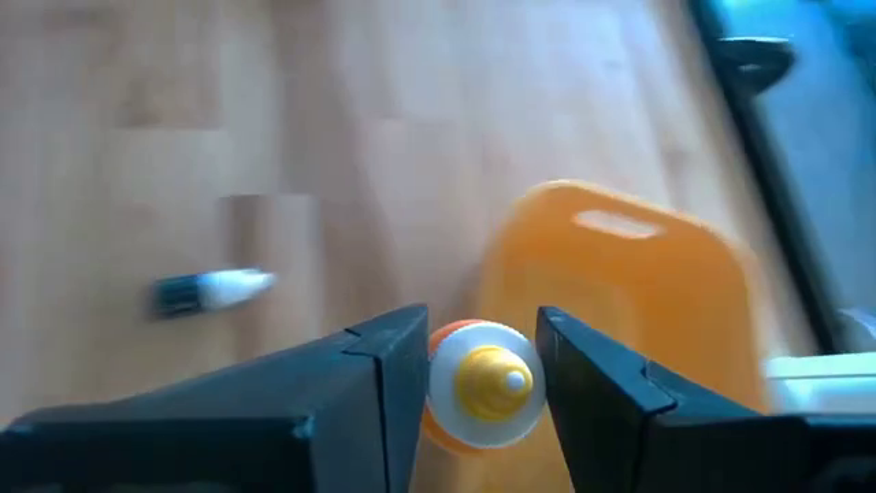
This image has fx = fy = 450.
(1) Tell me which of the yellow-capped bottle seen at <478, 386> and the small bottle seen at <205, 291> is more distant from the lens.
Solution: the small bottle
(2) What's the distance from my viewpoint to the orange bowl? A rough figure will do.
Solution: 292 millimetres
(3) How wide is the small bottle seen at <205, 291>, so I know how far to open the claw? A rough figure will do.
Solution: 19 millimetres
